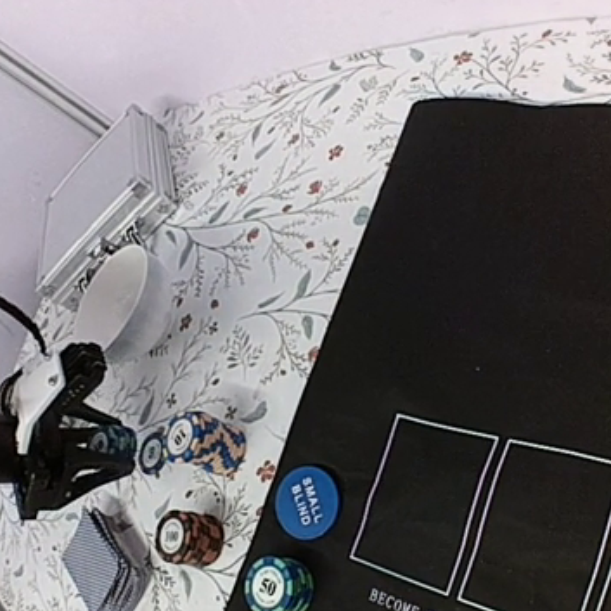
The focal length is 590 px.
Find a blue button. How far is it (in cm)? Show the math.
Pixel: (308, 499)
Edge pixels: (308, 466), (308, 539)
Apparent size = 539 - 466 = 73 px
Physical size ≈ 4.8 cm
Distance from the camera = focal length * physical size / apparent size = 590 * 4.8 / 73 = 38.8 cm
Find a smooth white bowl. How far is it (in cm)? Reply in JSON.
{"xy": [135, 307], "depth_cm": 49.1}
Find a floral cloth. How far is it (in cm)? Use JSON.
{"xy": [281, 156], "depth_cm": 55.6}
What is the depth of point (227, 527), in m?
0.431
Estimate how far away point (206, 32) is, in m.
0.580
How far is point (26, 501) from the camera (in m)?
0.401
